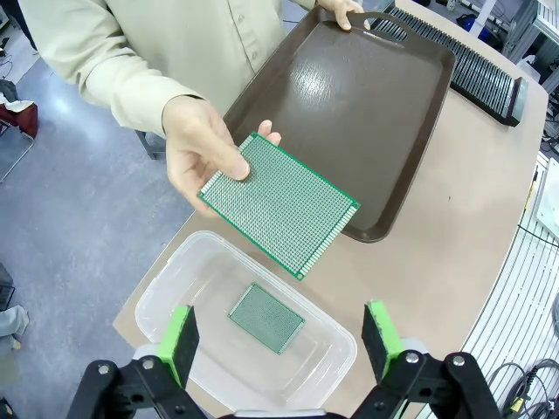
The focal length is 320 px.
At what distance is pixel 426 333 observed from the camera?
0.525 m

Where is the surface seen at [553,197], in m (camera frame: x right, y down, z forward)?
(0.817, -0.046, 0.688)

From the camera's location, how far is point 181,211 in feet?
4.943

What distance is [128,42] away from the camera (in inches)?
16.99

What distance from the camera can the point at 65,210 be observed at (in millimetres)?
1535

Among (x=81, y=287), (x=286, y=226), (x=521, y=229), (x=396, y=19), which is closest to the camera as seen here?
(x=286, y=226)

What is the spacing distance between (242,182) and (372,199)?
0.227 metres

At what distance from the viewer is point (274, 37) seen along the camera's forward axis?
1.838ft

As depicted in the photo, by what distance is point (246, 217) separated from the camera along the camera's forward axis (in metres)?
0.287

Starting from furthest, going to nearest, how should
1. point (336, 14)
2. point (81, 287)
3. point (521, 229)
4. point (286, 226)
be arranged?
point (81, 287) > point (521, 229) > point (336, 14) > point (286, 226)

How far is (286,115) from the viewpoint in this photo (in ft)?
1.623

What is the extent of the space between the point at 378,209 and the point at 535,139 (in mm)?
602

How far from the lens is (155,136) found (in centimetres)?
159.3

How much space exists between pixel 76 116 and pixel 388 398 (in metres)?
2.256

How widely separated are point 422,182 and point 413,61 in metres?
0.245

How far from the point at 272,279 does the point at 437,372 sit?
1.277 feet

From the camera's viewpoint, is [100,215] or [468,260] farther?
[100,215]

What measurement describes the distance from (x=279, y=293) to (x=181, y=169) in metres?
0.325

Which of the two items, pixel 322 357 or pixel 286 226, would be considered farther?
pixel 322 357

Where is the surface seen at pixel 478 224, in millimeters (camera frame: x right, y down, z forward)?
(418, 25, 576)

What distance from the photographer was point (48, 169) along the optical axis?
5.314ft

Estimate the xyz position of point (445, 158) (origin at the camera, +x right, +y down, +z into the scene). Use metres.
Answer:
(0.359, -0.119, 0.619)

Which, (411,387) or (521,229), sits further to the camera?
(521,229)
